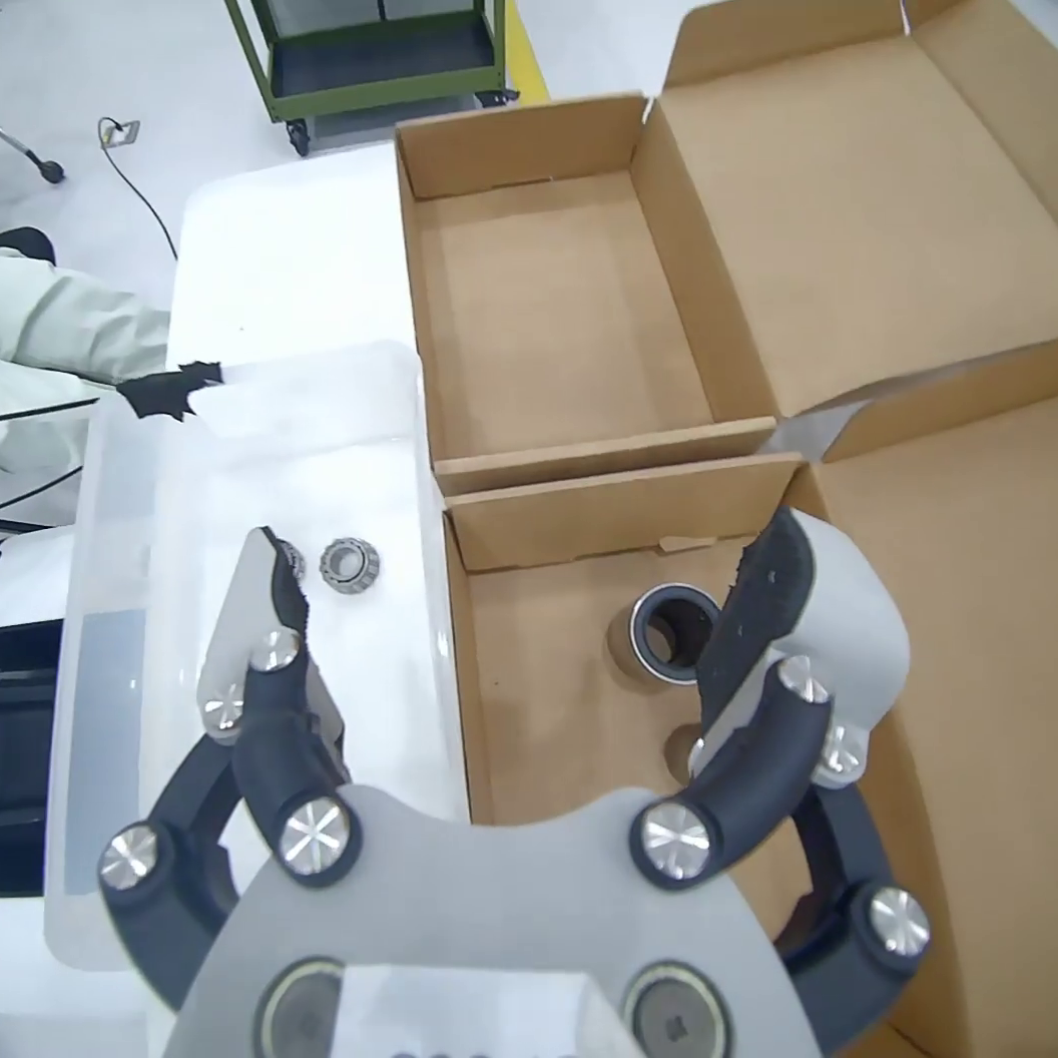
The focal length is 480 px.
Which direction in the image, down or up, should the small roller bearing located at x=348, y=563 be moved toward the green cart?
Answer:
Up.
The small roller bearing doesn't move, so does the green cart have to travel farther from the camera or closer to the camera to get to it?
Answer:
Closer.
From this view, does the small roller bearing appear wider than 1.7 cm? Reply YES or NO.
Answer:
YES.
